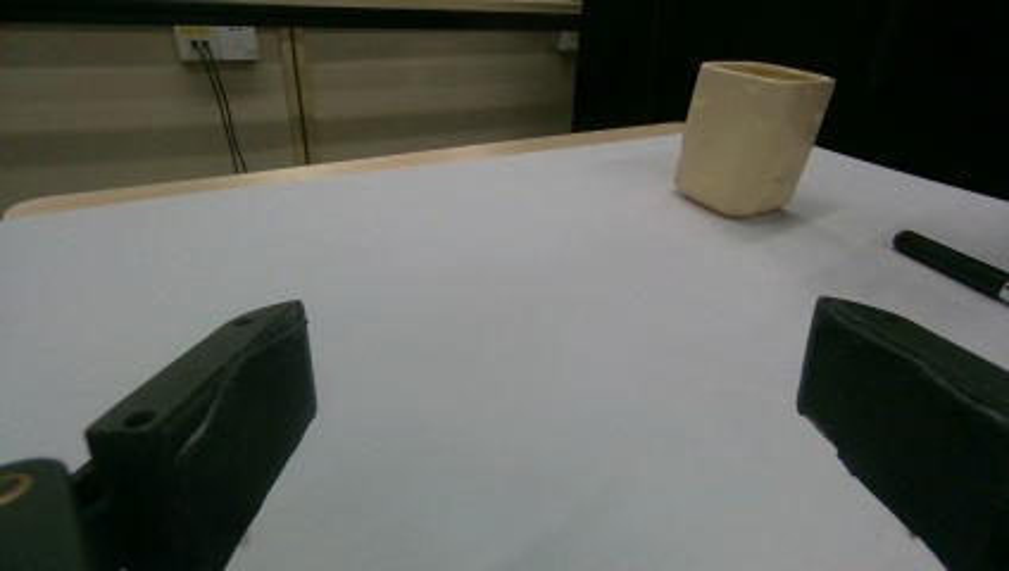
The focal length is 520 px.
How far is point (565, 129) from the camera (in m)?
1.93
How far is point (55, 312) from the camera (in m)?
0.26
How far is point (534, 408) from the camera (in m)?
0.23
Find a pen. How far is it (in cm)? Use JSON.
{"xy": [950, 262], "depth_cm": 35.9}
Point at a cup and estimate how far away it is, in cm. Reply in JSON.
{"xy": [757, 103], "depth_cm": 37.3}
